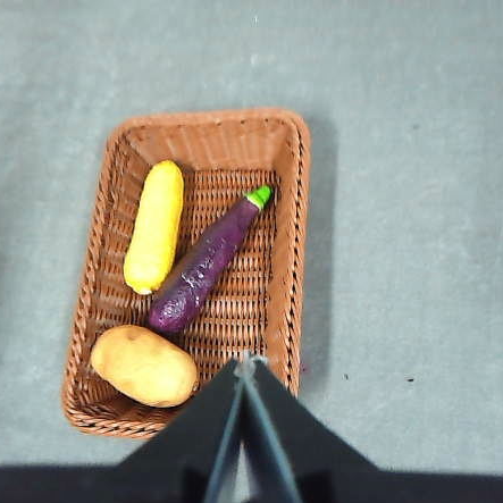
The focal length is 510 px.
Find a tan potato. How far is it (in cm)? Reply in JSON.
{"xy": [144, 363], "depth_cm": 40.5}
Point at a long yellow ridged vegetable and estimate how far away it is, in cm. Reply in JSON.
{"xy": [156, 225], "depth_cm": 45.8}
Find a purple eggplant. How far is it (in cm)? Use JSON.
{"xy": [204, 265], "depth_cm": 43.9}
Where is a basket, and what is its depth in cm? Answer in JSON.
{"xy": [288, 227], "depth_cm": 43.2}
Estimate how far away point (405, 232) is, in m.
0.47
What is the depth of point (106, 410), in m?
0.42
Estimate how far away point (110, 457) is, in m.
0.46
